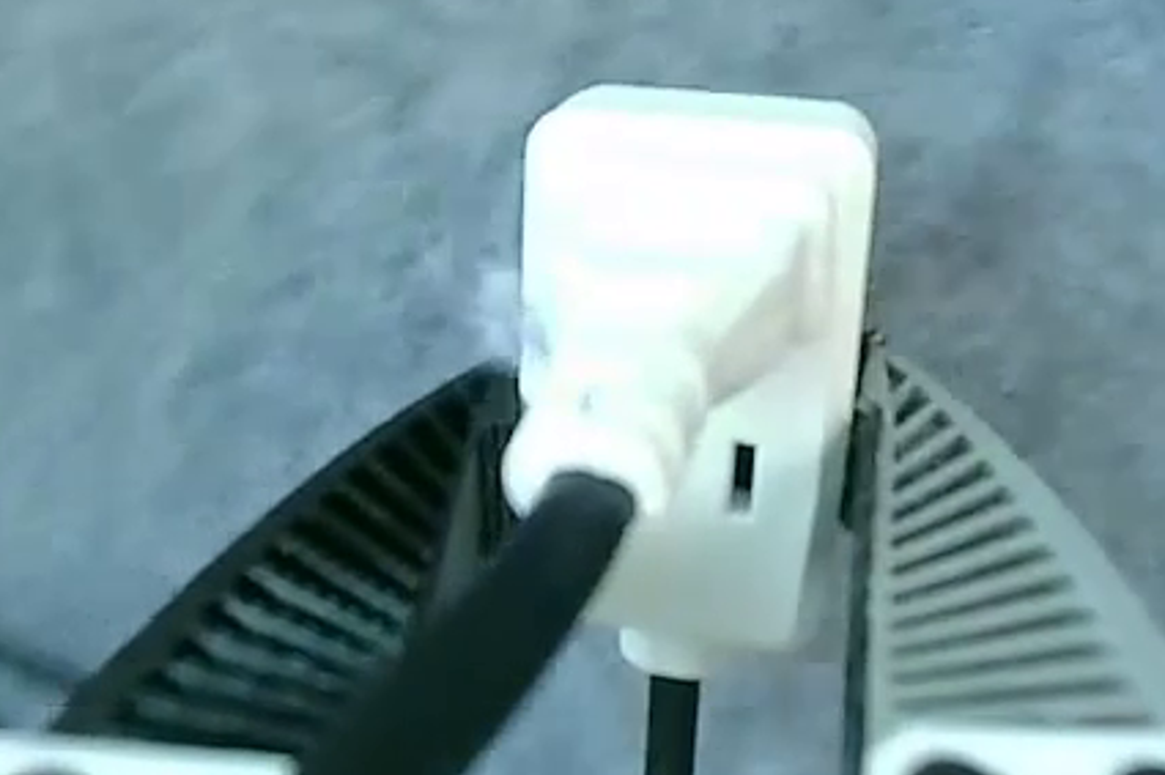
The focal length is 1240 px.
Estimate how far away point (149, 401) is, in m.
0.18
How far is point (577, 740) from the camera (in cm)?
16.3
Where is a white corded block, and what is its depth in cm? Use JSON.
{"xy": [697, 223], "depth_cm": 11.6}
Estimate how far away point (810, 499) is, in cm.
12.3
